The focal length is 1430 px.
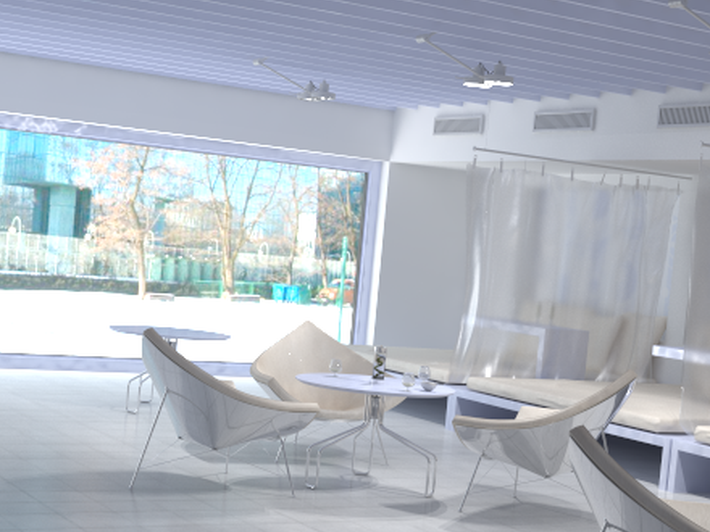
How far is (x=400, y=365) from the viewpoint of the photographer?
1062 cm

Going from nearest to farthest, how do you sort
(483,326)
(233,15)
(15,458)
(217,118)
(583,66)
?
(15,458) < (233,15) < (583,66) < (483,326) < (217,118)

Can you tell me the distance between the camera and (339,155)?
1267 centimetres

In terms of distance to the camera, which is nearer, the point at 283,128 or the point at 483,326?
the point at 483,326

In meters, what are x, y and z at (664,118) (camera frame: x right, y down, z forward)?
(2.11, -1.00, 9.79)

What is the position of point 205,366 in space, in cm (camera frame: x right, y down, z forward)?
(-128, 86, 1223)

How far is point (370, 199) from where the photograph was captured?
12954 mm

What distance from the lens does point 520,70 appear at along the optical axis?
9.62 metres

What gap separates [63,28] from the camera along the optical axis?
9.47 metres

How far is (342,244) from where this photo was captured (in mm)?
14732

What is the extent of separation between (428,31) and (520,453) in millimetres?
2854

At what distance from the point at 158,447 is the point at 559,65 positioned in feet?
11.2

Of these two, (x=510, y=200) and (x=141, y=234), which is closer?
(x=510, y=200)

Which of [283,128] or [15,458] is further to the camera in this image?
[283,128]

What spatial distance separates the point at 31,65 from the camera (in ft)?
36.7

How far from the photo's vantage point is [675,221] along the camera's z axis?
11.4 metres

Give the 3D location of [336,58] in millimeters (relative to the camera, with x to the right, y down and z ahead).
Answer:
(-124, -1394, 9712)

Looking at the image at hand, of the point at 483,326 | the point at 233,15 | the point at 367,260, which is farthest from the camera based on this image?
the point at 367,260

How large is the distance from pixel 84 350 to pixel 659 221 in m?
5.58

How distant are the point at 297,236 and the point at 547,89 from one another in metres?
4.76

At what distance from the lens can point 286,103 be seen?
1232 cm

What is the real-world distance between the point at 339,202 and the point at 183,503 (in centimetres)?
847

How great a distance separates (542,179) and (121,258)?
4.85m
